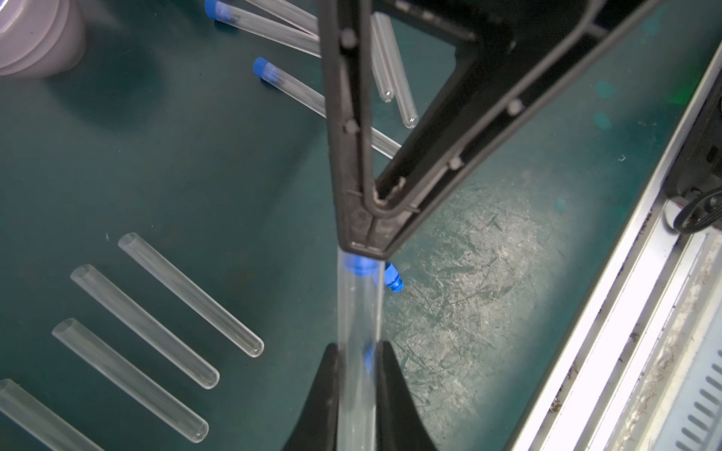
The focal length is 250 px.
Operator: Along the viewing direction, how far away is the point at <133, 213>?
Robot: 0.224 meters
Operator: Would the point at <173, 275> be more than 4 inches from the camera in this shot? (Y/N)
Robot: Y
